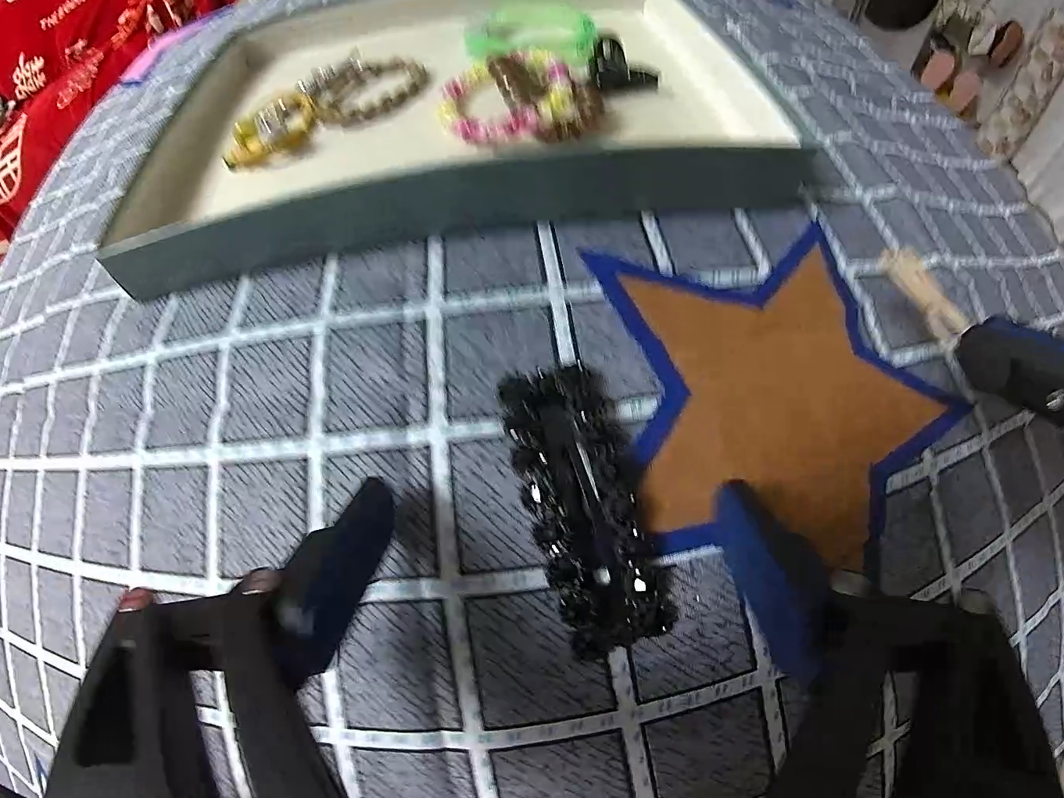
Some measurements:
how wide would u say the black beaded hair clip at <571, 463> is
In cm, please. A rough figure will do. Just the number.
3
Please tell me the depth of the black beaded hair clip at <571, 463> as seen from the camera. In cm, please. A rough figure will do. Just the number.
12
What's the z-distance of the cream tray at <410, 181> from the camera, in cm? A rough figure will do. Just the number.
14
